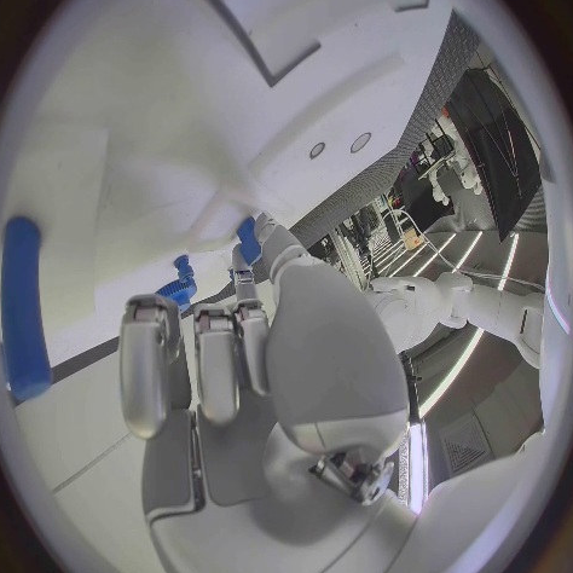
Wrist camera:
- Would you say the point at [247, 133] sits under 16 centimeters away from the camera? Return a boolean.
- True
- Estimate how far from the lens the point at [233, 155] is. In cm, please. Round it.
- 7 centimeters
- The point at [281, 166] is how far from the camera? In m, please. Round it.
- 0.10 meters
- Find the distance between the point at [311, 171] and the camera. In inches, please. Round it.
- 5 inches
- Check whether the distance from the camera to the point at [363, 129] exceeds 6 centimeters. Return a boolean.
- True
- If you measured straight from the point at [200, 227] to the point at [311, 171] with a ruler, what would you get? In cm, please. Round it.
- 10 centimeters
